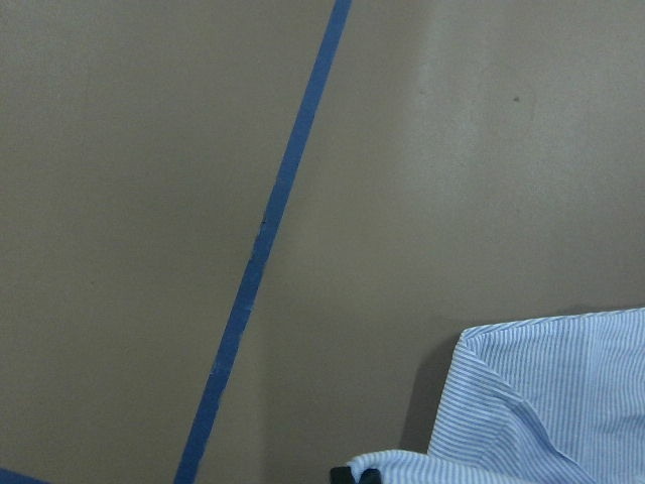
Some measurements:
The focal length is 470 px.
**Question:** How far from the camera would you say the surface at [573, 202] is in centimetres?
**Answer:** 28 centimeters

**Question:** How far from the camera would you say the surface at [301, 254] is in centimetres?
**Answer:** 26 centimeters

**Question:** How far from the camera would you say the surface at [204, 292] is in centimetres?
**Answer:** 25 centimeters

